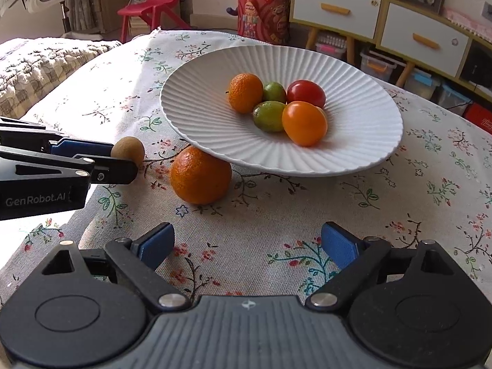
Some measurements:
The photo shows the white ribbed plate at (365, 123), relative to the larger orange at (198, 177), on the right.
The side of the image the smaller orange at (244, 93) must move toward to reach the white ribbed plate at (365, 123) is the right.
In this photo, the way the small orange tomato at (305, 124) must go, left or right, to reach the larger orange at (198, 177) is left.
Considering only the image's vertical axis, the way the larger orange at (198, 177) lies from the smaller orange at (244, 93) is down.
